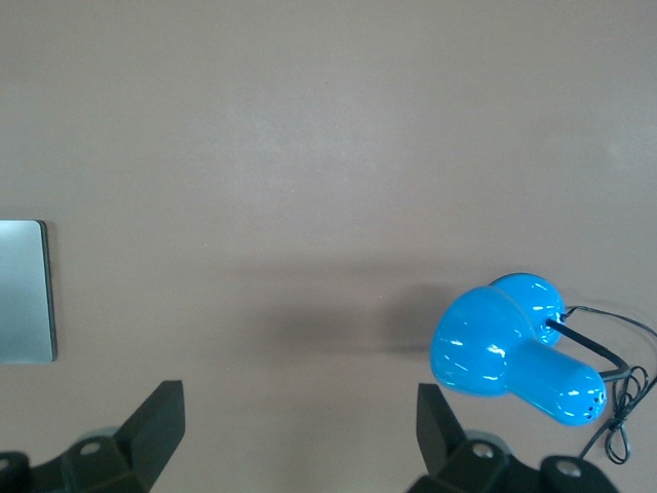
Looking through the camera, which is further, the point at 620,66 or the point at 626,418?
the point at 626,418

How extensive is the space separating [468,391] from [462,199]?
0.969 feet

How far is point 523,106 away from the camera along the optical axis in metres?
0.568

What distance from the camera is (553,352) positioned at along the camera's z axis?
340 millimetres

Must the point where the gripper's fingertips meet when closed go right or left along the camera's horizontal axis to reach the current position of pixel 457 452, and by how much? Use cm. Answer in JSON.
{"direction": "right", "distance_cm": 4.5}

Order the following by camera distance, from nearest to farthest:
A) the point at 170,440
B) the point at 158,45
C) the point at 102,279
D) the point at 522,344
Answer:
the point at 170,440, the point at 522,344, the point at 158,45, the point at 102,279

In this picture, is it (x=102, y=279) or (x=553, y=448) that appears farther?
(x=553, y=448)

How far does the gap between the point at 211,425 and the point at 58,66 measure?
1.852 ft

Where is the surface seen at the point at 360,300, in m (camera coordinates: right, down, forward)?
(0.045, 0.078, 0.597)

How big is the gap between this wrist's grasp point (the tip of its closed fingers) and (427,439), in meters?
0.053

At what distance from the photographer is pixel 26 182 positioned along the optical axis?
0.559 meters

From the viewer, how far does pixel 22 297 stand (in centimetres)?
57.2

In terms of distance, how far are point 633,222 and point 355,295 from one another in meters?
0.436

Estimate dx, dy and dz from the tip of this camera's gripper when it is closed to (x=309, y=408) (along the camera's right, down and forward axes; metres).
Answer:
(-0.023, 0.189, 0.453)

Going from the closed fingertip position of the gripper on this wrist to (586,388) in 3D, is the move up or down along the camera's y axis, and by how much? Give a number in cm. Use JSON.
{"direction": "down", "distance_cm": 5.2}

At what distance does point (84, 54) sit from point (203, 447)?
60.0cm

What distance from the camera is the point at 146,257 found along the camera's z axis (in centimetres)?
57.8

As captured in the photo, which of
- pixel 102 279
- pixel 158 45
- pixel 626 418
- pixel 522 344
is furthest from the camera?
pixel 626 418

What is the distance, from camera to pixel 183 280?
1.917 feet

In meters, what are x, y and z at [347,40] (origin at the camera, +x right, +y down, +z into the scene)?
(0.023, -0.288, 0.548)

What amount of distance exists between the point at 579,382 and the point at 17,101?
0.740 metres

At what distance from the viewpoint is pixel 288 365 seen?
0.607 metres

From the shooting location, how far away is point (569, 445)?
639 mm

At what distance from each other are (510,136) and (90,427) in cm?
77.2

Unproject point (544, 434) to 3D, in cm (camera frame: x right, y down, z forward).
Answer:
(34.5, 30.2, 63.6)

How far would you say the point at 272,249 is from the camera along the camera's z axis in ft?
1.911

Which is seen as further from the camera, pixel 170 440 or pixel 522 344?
pixel 522 344
